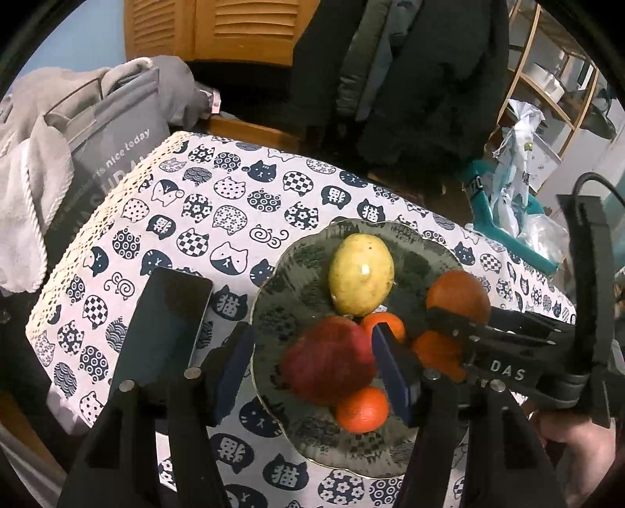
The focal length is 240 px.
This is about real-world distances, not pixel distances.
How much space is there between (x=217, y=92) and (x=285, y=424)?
893 mm

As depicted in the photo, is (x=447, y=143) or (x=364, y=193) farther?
(x=447, y=143)

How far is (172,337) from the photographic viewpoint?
188 mm

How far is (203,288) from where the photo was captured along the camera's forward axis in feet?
0.727

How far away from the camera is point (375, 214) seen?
0.984ft

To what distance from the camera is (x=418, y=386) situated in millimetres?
69

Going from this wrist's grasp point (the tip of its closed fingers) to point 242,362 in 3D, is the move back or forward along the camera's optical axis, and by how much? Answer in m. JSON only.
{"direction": "back", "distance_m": 0.036}

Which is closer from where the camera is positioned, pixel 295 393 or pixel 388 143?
pixel 295 393

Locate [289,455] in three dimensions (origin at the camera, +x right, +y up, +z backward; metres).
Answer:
(-0.018, -0.164, -0.156)

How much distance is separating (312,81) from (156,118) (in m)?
0.316

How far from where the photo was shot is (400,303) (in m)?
0.258

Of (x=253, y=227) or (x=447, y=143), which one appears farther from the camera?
(x=447, y=143)

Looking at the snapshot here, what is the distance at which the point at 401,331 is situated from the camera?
20.1cm

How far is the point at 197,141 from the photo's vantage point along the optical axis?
0.309m

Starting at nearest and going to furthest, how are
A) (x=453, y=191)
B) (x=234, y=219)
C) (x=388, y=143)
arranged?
(x=234, y=219) < (x=388, y=143) < (x=453, y=191)

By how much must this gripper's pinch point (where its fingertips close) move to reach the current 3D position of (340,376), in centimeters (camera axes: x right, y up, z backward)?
(2.0, -4.1, -1.9)

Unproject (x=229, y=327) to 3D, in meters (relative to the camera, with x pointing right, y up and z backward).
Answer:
(-0.079, -0.061, -0.218)

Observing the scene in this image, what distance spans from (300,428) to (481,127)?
0.615m

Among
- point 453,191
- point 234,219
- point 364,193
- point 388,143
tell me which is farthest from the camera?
point 453,191

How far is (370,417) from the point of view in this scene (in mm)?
157

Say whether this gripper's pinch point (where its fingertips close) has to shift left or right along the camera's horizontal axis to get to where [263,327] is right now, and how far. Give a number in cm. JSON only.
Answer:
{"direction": "left", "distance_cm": 4.5}

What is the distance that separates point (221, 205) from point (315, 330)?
0.195m

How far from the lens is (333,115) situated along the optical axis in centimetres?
44.7

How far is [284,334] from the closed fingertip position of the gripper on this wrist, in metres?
0.103

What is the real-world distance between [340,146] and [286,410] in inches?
22.71

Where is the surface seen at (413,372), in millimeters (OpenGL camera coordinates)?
(38, -40, -76)

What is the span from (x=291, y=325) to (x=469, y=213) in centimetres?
47.1
